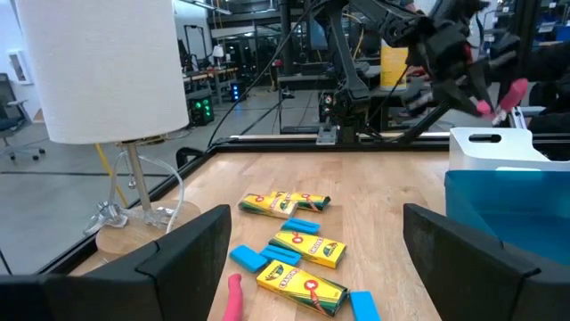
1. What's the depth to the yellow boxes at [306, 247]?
Approximately 375 mm.
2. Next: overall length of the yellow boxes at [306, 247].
I make the yellow boxes at [306, 247] about 98 mm.
